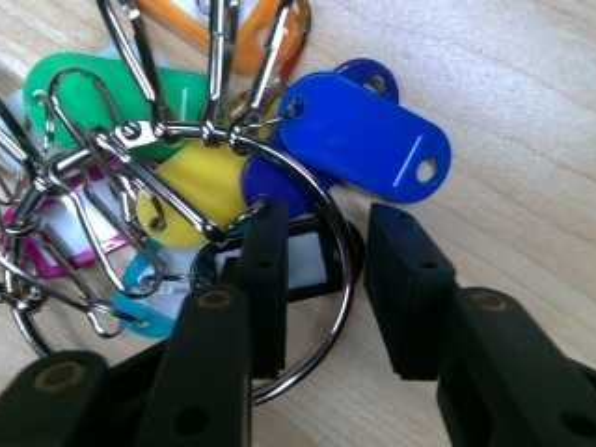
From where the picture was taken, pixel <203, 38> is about 4 inches away.
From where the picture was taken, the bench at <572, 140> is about 4 inches away.
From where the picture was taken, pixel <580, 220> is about 5 inches away.
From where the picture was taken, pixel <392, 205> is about 4 inches away.
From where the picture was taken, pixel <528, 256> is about 5 inches away.
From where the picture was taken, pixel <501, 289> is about 5 inches away.
